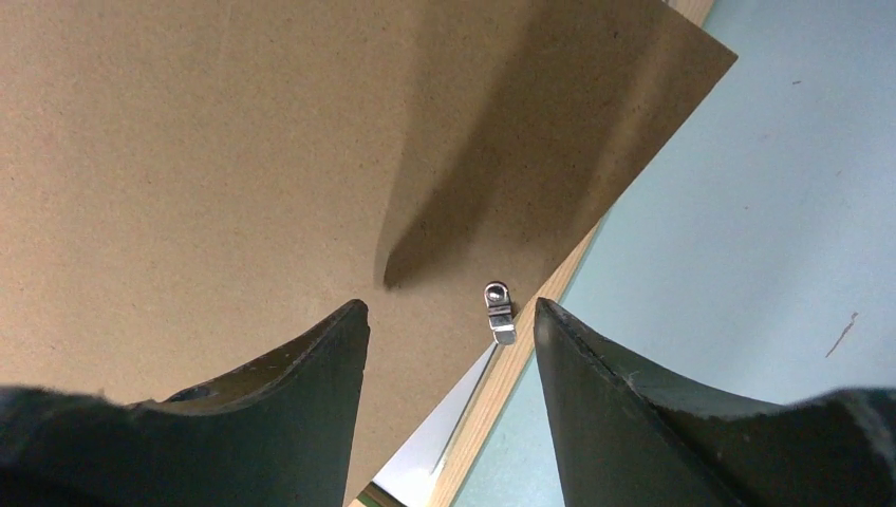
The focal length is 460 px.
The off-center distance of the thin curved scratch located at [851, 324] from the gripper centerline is 19.3 cm to the right.
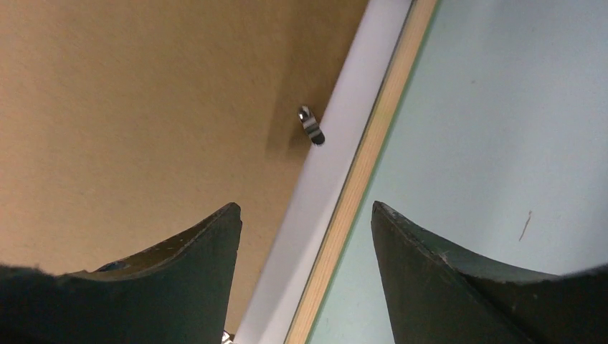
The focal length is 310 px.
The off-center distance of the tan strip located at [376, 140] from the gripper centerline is 6.3 cm to the right.
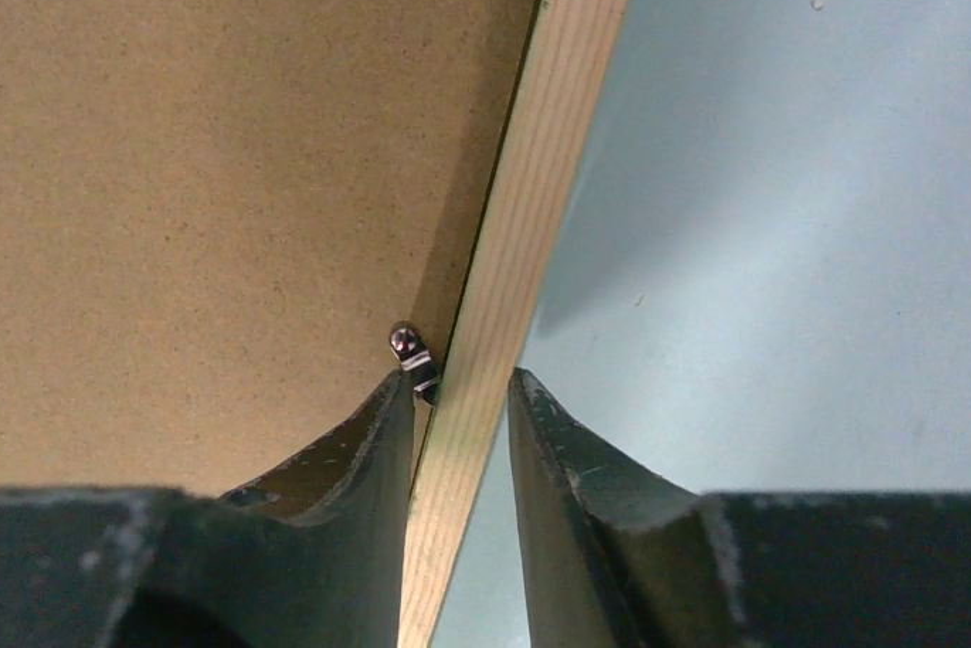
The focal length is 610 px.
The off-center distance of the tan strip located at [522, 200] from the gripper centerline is 1.3 cm to the right.
